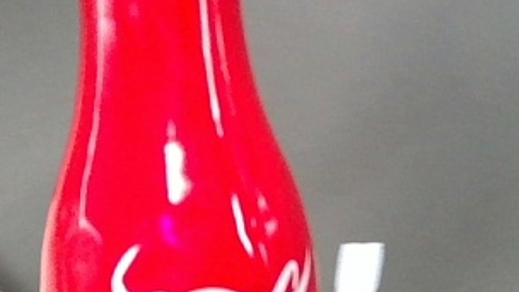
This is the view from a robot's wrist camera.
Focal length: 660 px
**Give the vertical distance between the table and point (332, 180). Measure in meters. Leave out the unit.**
0.000

